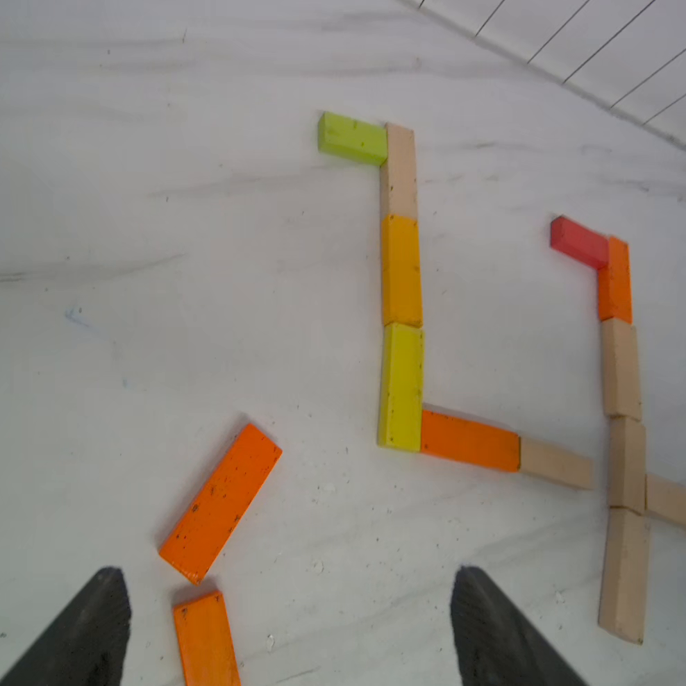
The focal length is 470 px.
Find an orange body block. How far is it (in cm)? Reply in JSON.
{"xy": [471, 442], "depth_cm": 35.6}
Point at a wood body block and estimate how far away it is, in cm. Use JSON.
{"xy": [554, 464], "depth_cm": 37.7}
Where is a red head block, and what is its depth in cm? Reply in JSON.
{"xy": [578, 241], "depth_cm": 45.9}
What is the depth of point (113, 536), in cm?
27.3
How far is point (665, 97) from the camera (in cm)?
56.3
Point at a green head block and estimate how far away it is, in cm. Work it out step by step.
Pixel: (353, 137)
Edges: (318, 130), (387, 149)
Size in the image = sqrt((387 - 318)^2 + (149 - 130)^2) = 72 px
True size ≈ 6.2 cm
Depth = focal length * true size / size in the image = 470 * 6.2 / 72 = 40.5 cm
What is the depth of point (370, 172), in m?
0.410
